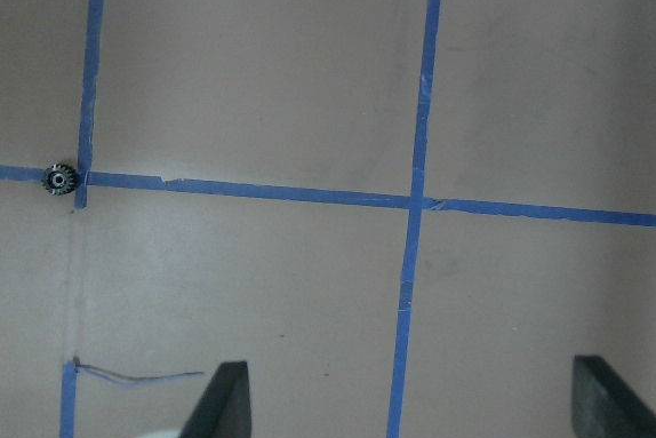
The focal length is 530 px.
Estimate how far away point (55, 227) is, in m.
0.385
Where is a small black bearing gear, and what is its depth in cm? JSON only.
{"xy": [60, 177], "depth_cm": 38.1}
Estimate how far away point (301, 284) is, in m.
0.408
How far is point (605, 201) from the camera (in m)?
0.429
